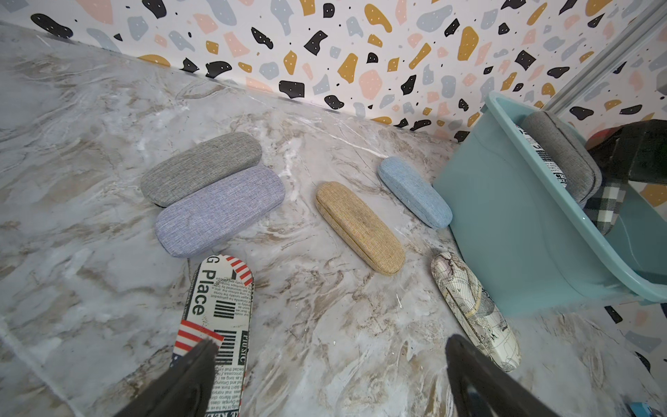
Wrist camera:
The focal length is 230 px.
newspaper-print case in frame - yes
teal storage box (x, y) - (523, 223)
